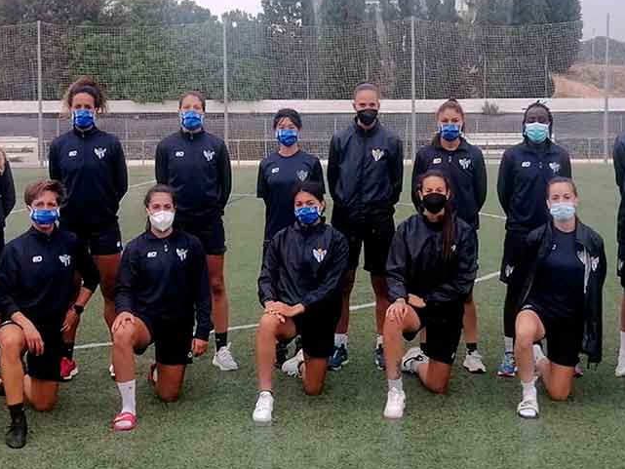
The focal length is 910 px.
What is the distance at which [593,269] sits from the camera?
5.25 meters

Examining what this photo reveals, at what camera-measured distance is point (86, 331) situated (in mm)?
7157

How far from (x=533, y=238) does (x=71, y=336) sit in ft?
9.69

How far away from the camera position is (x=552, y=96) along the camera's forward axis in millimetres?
32212

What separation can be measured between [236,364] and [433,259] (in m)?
1.58

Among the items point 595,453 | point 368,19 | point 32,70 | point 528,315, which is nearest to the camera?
point 595,453

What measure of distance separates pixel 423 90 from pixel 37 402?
25021mm

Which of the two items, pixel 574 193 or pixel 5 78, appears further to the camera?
pixel 5 78

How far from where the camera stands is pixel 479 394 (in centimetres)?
539

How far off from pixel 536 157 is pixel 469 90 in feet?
84.1

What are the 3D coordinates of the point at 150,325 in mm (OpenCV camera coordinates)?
(-940, 527, 5320)

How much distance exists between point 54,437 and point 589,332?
301cm

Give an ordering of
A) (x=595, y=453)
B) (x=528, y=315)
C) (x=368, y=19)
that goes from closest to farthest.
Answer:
(x=595, y=453)
(x=528, y=315)
(x=368, y=19)

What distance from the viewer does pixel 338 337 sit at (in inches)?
246

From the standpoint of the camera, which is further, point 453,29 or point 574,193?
point 453,29

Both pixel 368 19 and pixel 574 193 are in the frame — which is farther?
pixel 368 19

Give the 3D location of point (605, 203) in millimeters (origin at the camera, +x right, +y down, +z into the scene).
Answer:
(5255, -560, 16278)

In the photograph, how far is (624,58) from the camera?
104ft

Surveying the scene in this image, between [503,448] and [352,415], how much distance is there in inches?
36.0

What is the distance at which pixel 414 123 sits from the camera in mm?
26989

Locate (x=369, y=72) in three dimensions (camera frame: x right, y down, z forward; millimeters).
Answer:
(1887, -5390, 30321)

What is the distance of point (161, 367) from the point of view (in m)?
5.37

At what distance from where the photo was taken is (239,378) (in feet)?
19.1
